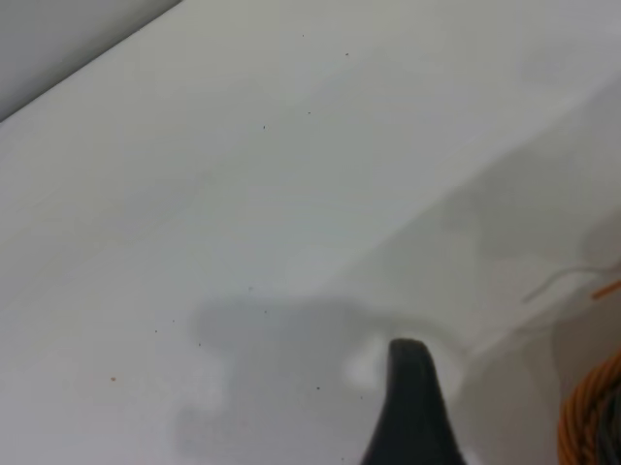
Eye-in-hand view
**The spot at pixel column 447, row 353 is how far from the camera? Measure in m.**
~0.347 meters

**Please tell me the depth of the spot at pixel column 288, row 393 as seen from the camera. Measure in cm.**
~34.1 centimeters

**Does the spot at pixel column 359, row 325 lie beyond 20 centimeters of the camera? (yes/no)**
Yes

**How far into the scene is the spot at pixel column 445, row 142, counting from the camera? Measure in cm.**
~37.6 centimeters

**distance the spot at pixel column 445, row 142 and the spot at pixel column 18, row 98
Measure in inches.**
~11.2 inches

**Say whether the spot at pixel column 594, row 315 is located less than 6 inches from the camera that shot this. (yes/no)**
No

